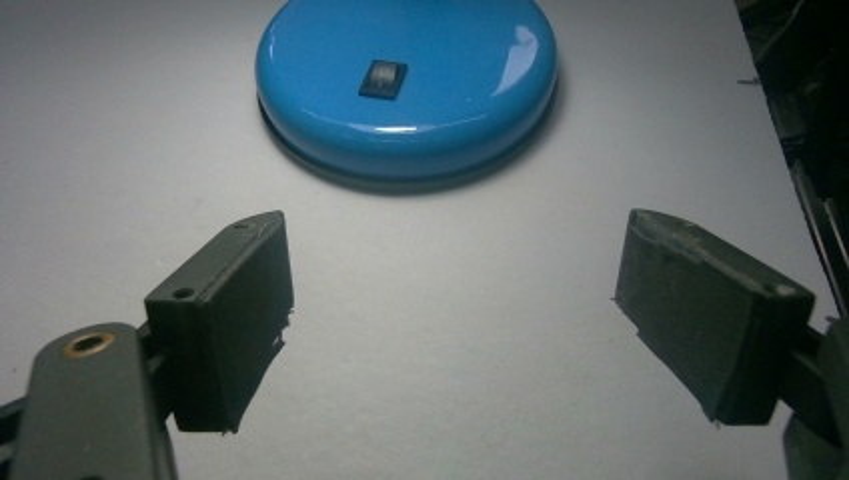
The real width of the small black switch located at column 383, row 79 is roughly 15 mm.
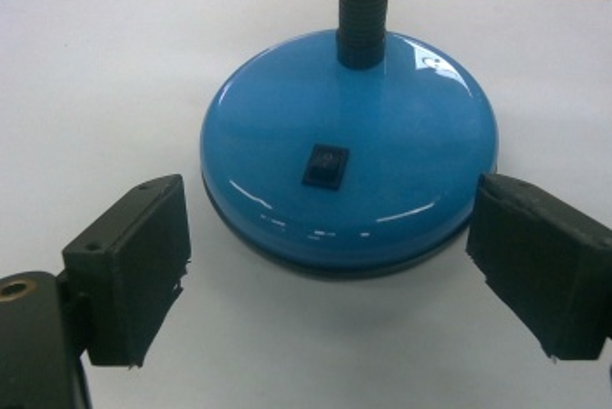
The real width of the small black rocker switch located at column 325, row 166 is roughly 15 mm.
